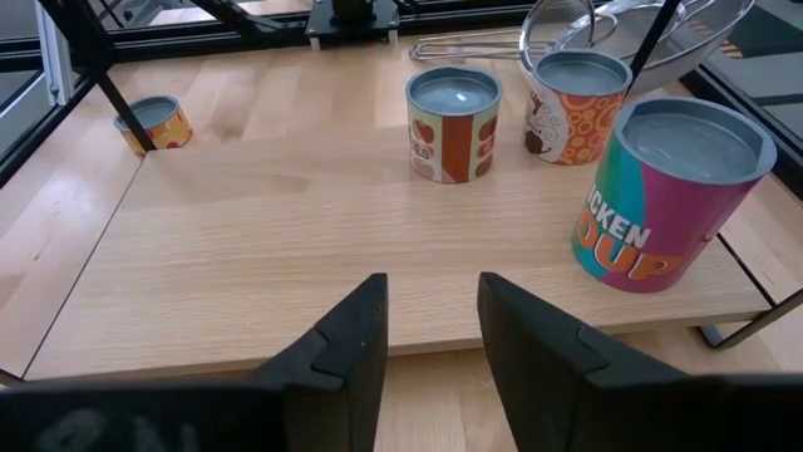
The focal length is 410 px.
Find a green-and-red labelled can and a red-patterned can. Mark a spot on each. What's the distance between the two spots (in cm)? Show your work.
Green-and-red labelled can: pixel (453, 92), depth: about 28.8 cm
Red-patterned can: pixel (579, 79), depth: about 28.8 cm
Difference in the image plane: about 9.0 cm
Depth difference = 28.8 - 28.8 = 0.0 cm
Distance = sqrt(difference in the image plane^2 + depth difference^2) = sqrt(9.0^2 + 0.0^2) = 9.0 cm
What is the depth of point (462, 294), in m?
0.24
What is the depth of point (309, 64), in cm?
53.2
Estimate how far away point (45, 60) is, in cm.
50.1
